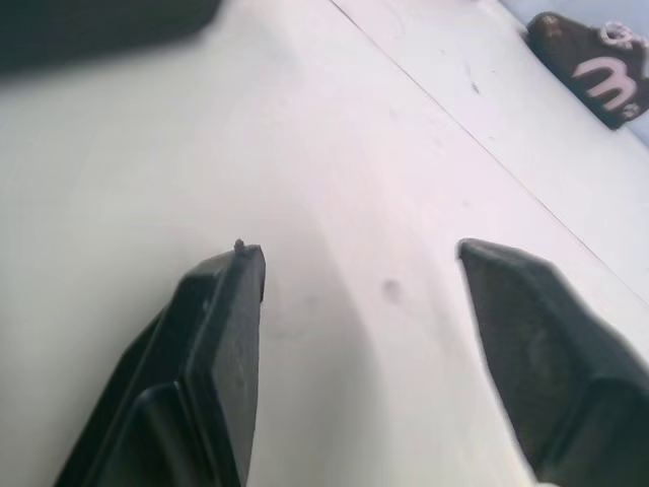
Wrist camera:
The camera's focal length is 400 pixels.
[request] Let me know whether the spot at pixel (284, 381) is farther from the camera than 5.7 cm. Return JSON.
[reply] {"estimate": true}
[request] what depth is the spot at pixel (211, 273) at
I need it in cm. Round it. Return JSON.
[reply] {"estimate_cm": 8}
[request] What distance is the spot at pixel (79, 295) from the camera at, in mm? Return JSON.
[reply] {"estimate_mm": 79}
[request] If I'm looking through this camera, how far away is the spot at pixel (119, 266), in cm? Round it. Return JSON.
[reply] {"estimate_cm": 9}
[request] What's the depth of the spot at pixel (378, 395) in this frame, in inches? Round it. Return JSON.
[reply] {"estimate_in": 4}
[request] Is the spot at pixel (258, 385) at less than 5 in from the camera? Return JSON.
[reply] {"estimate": true}
